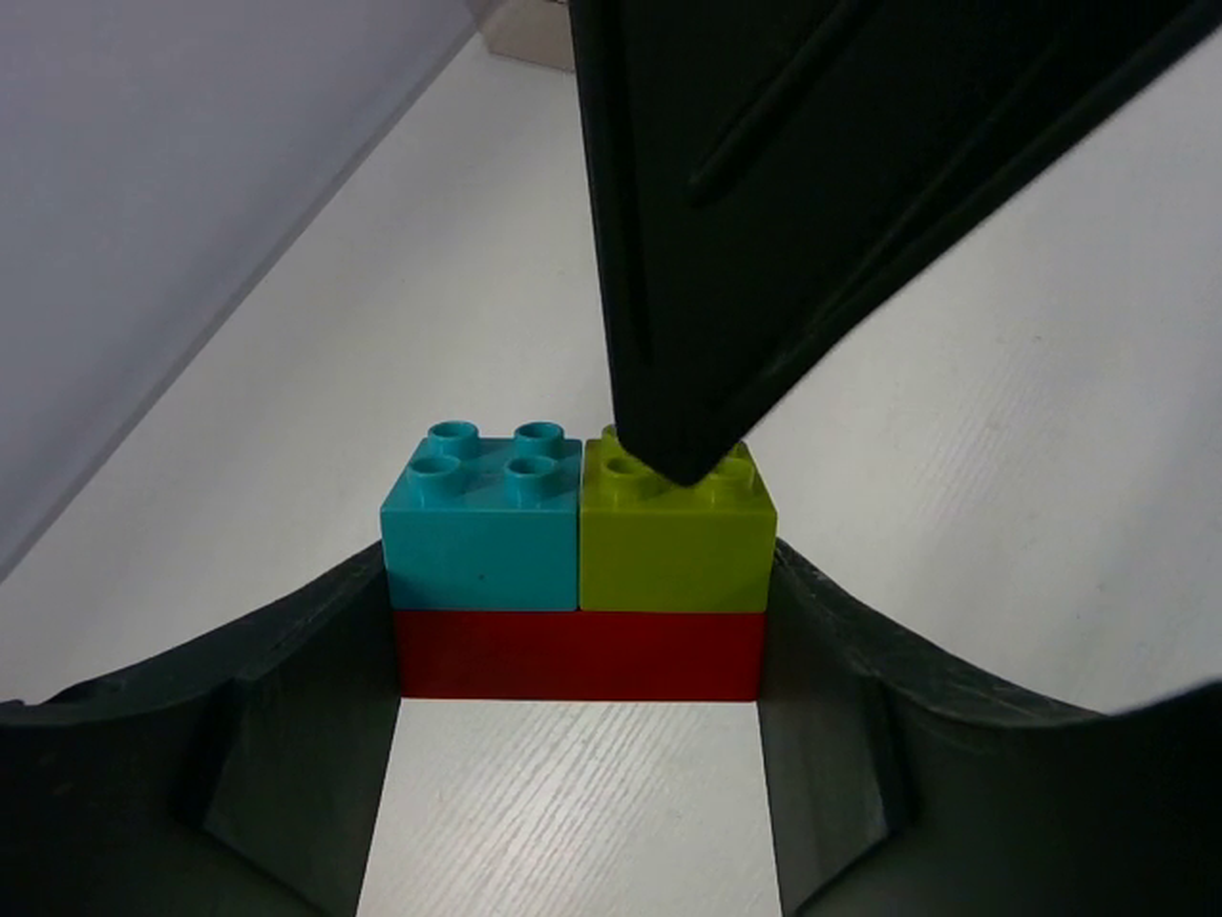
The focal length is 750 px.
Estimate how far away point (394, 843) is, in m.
0.36
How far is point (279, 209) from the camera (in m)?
0.57
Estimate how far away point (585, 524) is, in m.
0.12
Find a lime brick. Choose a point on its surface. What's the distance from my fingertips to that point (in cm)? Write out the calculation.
Where the fingertips would meet: pixel (575, 555), depth: about 14.9 cm
Lime brick: pixel (663, 545), depth: about 11.7 cm
Ahead = object depth - fingertip depth = 11.7 - 14.9 = -3.2 cm
Right of the fingertips: about 1.5 cm
Down from the fingertips: about -0.5 cm
Total distance = sqrt(ahead^2 + right^2 + down^2) = sqrt((-3.2)^2 + 1.5^2 + (-0.5)^2) = 3.6 cm
